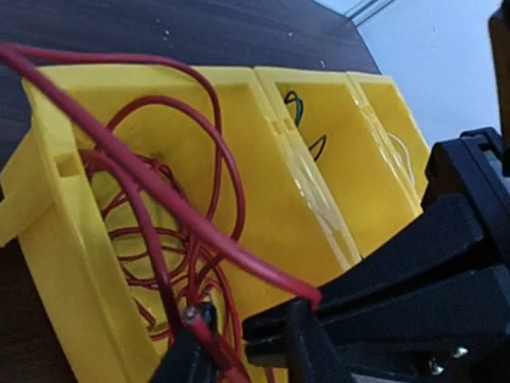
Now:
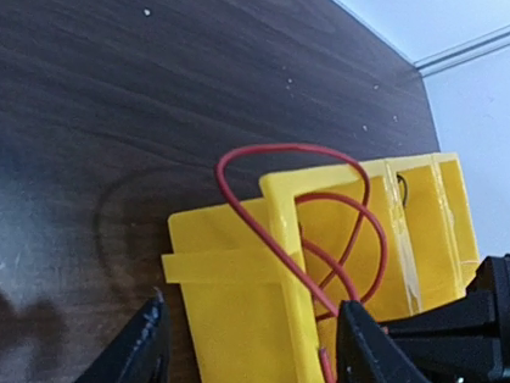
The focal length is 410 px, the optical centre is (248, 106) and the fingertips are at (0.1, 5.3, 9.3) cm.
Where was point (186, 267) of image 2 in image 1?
[8, 221]
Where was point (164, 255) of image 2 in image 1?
out of view
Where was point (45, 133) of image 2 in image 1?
out of view
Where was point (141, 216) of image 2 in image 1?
out of view
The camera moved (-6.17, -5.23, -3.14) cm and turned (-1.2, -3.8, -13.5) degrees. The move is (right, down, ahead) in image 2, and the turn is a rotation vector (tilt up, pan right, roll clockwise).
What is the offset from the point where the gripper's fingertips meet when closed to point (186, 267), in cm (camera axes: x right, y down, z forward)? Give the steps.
In image 1: (8, 221)
Lens distortion: too large to triangulate
Depth by eye: about 17.4 cm
Right of the camera: about -2.8 cm
Down from the camera: about 7.2 cm
From the fingertips = (right, down, depth) - fingertips = (-2.8, 7.2, 17.4) - (0.1, 5.3, 9.3) = (-2.9, 1.9, 8.1) cm
Would the fingertips close on that exact spot? no
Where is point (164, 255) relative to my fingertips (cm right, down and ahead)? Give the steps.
In image 1: out of view, so can't triangulate
Depth by eye: about 18.3 cm
Right of the camera: about -4.0 cm
Down from the camera: about 7.0 cm
From the fingertips = (right, down, depth) - fingertips = (-4.0, 7.0, 18.3) - (0.1, 5.3, 9.3) = (-4.1, 1.7, 9.0) cm
Would the fingertips close on that exact spot? no
